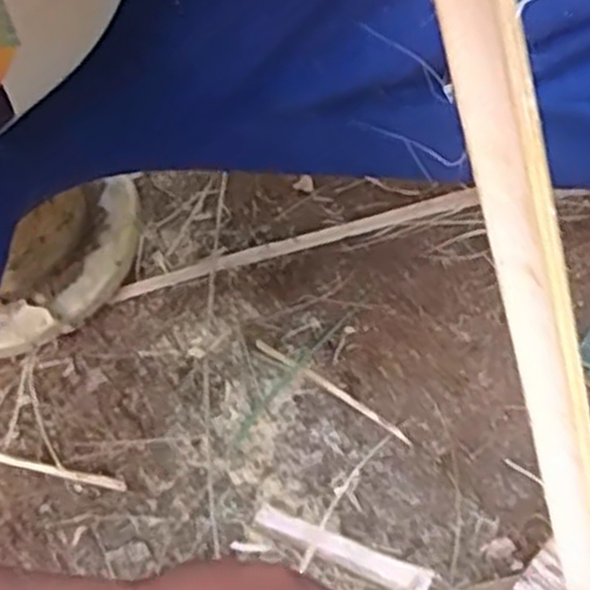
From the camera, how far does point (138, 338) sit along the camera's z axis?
642 mm

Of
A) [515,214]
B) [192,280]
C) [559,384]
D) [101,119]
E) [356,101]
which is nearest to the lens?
[515,214]

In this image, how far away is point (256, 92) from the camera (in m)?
0.41

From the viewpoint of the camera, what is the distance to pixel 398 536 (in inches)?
21.92

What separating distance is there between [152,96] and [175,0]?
0.156 ft

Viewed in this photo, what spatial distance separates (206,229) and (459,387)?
0.23m

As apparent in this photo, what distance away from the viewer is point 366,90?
17.14 inches

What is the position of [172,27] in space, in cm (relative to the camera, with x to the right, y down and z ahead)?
(-5.7, -12.5, 39.6)

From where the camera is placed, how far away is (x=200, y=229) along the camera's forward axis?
674 mm

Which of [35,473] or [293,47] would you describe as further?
[35,473]

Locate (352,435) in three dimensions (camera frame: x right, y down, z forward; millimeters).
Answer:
(39, 93, 583)

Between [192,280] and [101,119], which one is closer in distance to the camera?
[101,119]

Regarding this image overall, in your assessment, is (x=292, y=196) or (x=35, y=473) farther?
(x=292, y=196)

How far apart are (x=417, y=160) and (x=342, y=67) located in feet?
0.27

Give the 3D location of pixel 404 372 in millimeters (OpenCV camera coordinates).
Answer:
(76, 53, 594)

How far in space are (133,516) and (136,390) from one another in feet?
0.28

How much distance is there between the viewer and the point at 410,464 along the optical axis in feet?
1.87

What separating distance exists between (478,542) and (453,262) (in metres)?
0.20

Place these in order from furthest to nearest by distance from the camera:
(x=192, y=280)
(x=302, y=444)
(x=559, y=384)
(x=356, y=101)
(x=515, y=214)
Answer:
(x=192, y=280)
(x=302, y=444)
(x=356, y=101)
(x=559, y=384)
(x=515, y=214)

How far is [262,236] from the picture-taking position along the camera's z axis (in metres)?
0.66

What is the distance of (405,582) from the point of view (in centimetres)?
54.1

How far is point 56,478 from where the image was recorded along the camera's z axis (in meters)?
0.60

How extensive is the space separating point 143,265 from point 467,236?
0.25 meters
